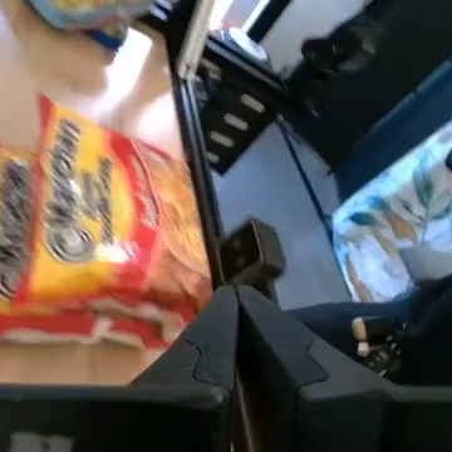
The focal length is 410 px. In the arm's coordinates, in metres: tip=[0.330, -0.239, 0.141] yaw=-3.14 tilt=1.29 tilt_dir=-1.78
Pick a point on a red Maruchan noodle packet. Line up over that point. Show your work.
Red Maruchan noodle packet: at (119, 259)
Going straight down, the gripper lands: below the picture
Offset right in the picture: about -0.005 m
Offset up in the picture: about 0.077 m
Picture right, in the arm's axes = (cos(yaw), sin(yaw)) = (cos(-3.14), sin(-3.14)) = (-1.000, -0.002)
Picture up, in the arm's axes = (-sin(yaw), cos(yaw)) = (0.002, -1.000)
Move = offset right * picture right + offset up * picture up = -0.005 * (-1.000, -0.002) + 0.077 * (0.002, -1.000) = (0.005, -0.077) m
Target = tip + move = (0.330, -0.239) + (0.005, -0.077) = (0.335, -0.316) m
Length of the move = sqrt(0.005^2 + (-0.077)^2) = 0.077 m
Lined up to begin with (within 0.02 m)? 0.077 >= 0.02, so no
